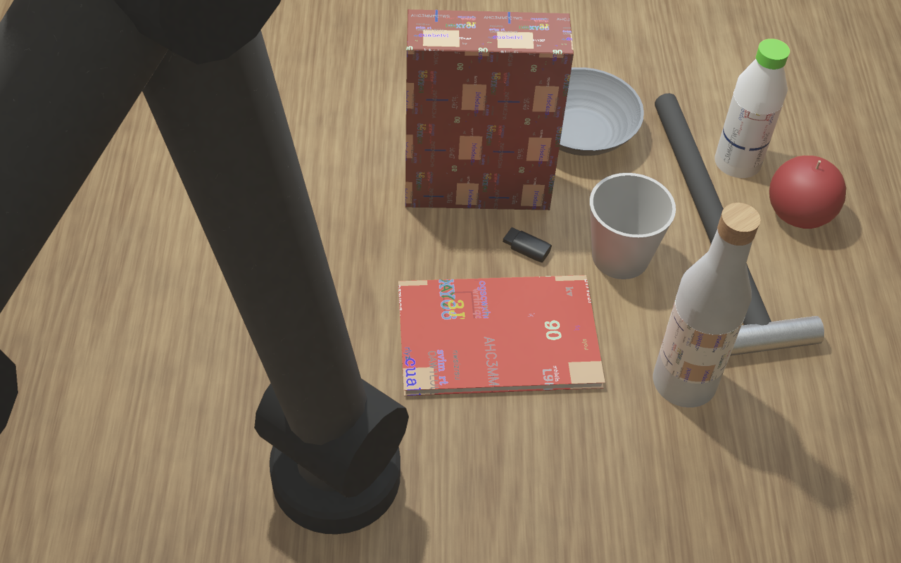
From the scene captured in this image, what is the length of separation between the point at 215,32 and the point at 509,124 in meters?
0.653

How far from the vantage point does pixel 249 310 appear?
0.753 m

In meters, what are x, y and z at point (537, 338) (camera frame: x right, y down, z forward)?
(0.082, 0.054, 1.132)

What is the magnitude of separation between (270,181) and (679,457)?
0.564 meters

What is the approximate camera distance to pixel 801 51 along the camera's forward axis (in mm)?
1414

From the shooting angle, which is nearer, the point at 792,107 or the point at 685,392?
the point at 685,392

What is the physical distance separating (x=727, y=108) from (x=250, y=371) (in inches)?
24.25

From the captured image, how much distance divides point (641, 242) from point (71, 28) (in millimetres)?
724

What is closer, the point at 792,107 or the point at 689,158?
the point at 689,158

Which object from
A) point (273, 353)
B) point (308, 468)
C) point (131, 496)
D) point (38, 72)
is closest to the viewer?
point (38, 72)

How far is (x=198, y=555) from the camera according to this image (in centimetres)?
99.7

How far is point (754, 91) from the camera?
1.196 m

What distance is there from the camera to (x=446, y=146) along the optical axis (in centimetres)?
117.1

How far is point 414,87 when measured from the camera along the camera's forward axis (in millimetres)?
1110

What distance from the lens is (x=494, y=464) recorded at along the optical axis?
3.475 feet

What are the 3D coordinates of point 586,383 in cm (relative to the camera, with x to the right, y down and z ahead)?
(12.5, 9.4, 110.8)

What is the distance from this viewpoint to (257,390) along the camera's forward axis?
109.8 centimetres

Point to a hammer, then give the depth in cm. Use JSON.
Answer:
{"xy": [709, 213], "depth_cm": 122.0}
